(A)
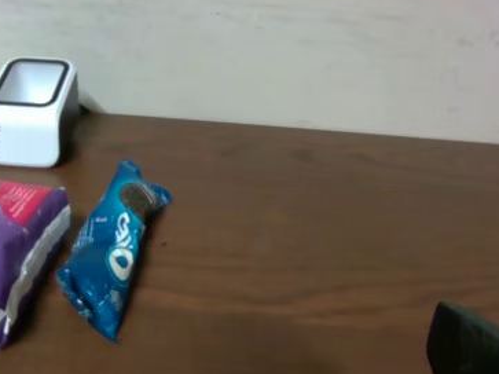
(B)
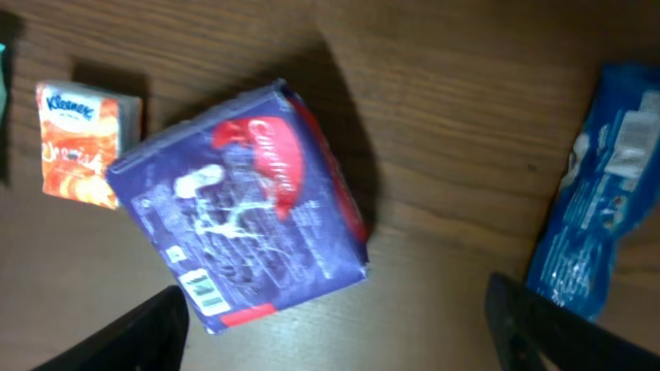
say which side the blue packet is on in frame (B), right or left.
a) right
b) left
a
